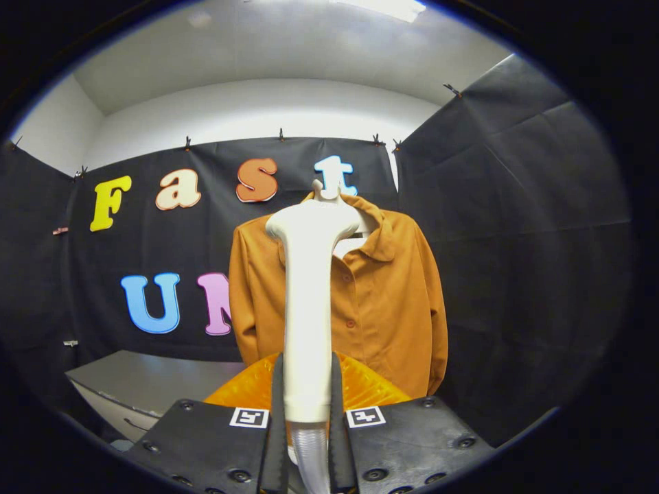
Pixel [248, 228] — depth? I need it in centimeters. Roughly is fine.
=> I'd estimate 43 centimeters.
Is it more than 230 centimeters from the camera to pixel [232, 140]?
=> no
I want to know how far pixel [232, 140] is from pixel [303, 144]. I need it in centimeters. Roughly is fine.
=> They're about 39 centimeters apart.
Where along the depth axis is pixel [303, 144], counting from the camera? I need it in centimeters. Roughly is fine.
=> Approximately 111 centimeters.
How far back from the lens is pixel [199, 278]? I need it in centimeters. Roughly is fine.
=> About 83 centimeters.
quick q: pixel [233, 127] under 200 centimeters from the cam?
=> yes
